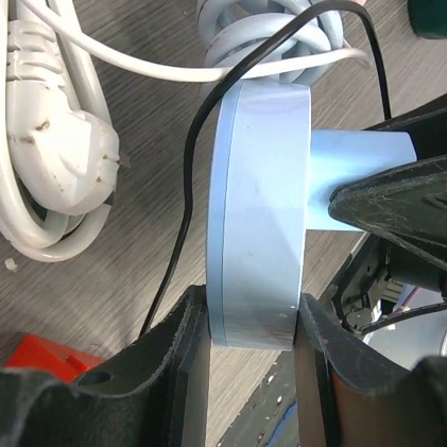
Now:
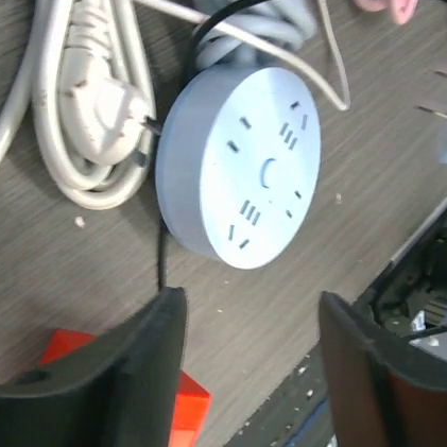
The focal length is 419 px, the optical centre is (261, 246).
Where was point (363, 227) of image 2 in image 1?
hidden
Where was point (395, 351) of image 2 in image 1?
on the gripper
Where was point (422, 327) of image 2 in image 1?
[378, 314]
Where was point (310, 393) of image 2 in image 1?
[280, 399]
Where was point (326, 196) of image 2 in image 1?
hidden
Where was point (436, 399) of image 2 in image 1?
on the gripper
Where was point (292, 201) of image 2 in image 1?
hidden
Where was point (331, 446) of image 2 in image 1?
out of view
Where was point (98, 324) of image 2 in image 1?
hidden
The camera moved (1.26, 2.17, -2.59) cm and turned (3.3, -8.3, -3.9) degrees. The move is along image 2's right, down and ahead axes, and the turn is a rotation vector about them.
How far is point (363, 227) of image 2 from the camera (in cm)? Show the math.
Match in image 1: hidden, so can't triangulate
Estimated depth ≈ 34.2 cm
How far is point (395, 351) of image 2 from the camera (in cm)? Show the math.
Match in image 1: it moves with the camera, so can't triangulate
Estimated depth ≈ 8.8 cm
